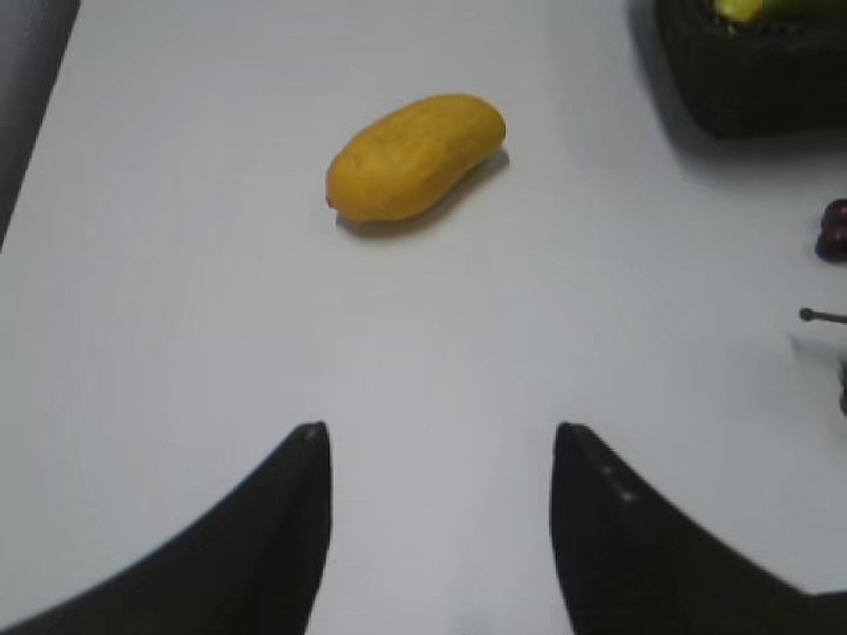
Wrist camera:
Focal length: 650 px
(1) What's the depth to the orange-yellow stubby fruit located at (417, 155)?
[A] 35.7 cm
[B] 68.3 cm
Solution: [A]
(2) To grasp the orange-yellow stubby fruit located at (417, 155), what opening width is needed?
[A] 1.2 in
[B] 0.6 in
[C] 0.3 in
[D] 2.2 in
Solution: [D]
